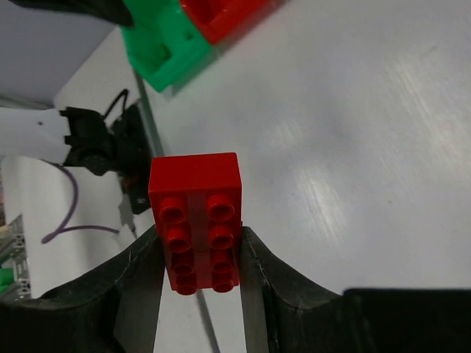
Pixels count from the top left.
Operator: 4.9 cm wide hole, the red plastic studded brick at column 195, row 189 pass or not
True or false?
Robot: true
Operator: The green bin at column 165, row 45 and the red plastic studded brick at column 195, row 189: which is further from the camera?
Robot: the green bin
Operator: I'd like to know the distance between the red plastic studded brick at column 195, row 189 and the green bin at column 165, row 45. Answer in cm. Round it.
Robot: 55 cm
